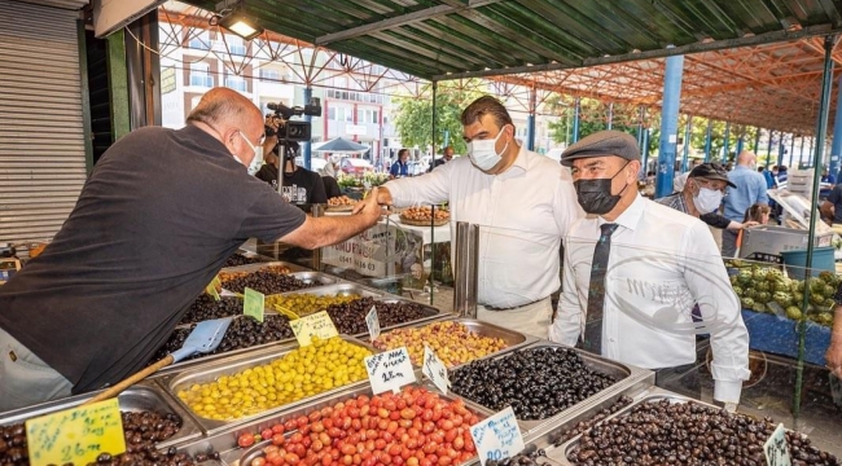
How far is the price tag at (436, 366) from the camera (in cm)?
206.2
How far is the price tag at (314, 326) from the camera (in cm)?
275.4
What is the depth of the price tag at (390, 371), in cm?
211.9
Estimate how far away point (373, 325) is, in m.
2.76
